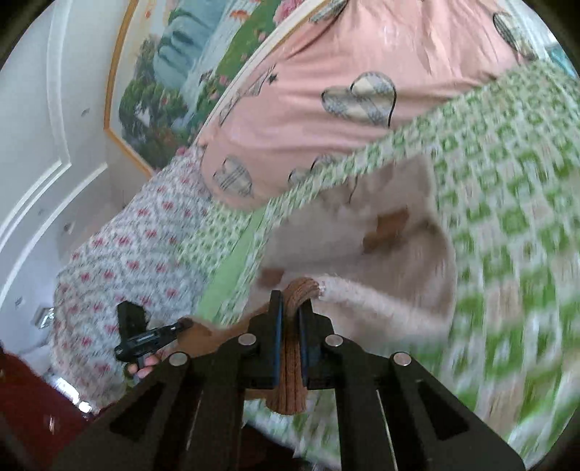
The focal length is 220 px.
Pixel [105, 163] appears at a camera distance of 174.1 cm.
The range offset of pixel [181, 157] beyond pixel [419, 146] is 73.0 cm.
A string stretched from pixel [419, 146] to pixel [460, 294] would measure 35.0 cm.
The photo places pixel [460, 294] at a depth of 17.1 cm.
